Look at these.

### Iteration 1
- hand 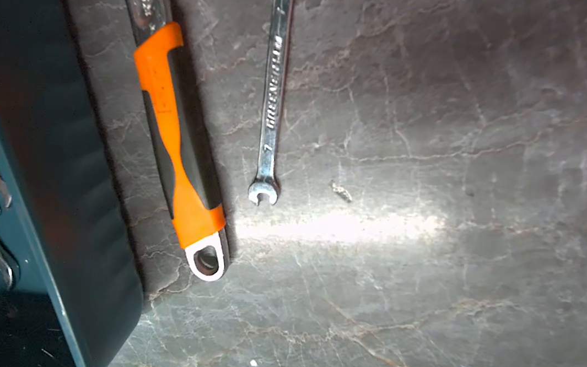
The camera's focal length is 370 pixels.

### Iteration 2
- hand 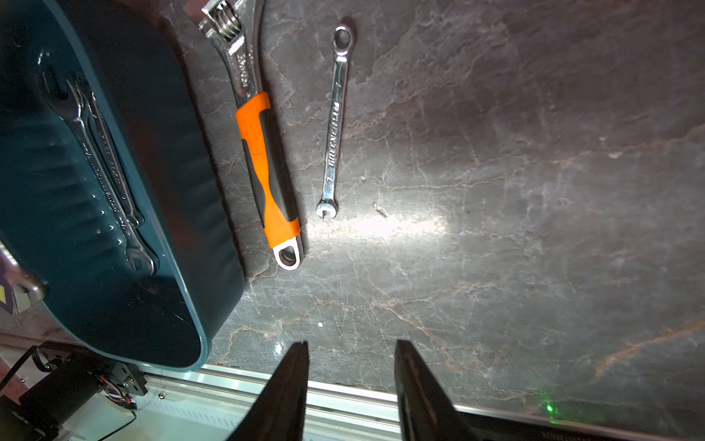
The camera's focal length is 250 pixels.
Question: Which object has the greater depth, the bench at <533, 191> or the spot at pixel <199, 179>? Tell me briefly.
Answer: the spot at pixel <199, 179>

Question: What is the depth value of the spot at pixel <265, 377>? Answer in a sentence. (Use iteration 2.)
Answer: I'd estimate 290 mm.

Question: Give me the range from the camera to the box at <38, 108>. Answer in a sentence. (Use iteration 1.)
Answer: That's 153 mm.

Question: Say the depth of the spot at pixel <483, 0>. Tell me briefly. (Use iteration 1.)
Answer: Roughly 140 mm.

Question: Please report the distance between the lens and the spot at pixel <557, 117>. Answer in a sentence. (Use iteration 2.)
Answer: The depth is 128 mm.

